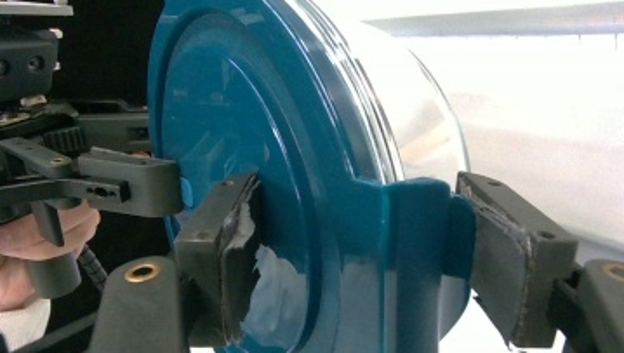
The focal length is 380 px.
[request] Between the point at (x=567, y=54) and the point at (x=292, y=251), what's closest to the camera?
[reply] The point at (x=292, y=251)
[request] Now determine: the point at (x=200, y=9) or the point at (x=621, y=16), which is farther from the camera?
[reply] The point at (x=621, y=16)
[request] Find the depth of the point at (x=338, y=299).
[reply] 8 cm
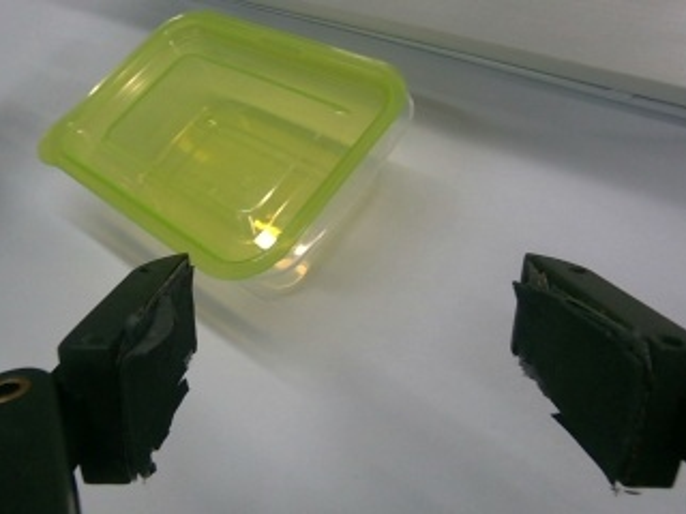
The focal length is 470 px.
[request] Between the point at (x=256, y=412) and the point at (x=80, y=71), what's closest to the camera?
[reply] The point at (x=256, y=412)
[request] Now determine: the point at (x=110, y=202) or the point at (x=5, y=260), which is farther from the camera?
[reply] The point at (x=5, y=260)
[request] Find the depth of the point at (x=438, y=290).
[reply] 20 cm
